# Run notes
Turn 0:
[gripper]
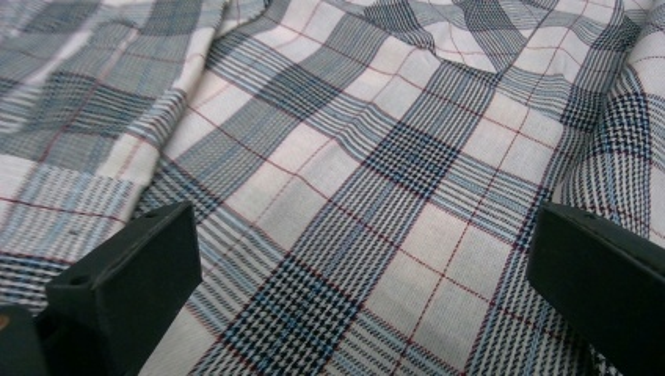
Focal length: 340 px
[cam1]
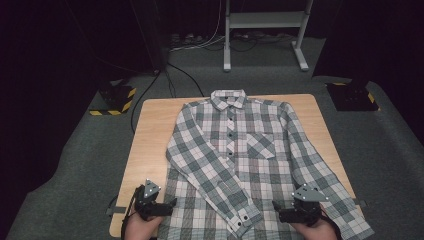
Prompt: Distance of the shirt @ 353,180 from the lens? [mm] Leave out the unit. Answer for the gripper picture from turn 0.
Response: 153

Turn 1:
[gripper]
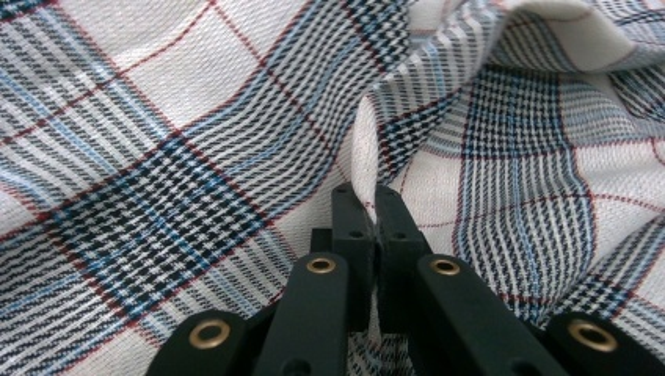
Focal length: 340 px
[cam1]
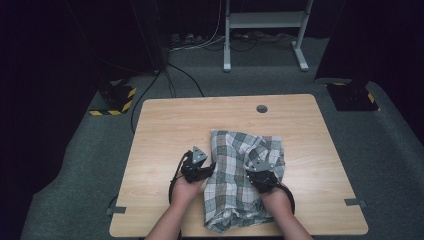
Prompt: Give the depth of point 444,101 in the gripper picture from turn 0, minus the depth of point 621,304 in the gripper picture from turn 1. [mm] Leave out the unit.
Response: 75

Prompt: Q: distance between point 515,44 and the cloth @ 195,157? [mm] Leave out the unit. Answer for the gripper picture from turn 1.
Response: 136

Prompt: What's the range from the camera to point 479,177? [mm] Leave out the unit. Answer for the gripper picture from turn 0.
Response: 158

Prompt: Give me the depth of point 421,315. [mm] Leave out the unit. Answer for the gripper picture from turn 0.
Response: 121

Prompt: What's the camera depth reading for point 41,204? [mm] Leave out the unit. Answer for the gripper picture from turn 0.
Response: 130

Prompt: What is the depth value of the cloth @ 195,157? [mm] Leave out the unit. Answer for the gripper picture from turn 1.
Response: 113

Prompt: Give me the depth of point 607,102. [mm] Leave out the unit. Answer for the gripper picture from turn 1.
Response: 157

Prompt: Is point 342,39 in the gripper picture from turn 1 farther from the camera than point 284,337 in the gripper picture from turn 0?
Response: Yep

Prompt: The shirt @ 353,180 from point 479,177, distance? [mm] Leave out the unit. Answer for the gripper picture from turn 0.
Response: 59

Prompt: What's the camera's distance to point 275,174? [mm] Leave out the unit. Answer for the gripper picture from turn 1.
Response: 123

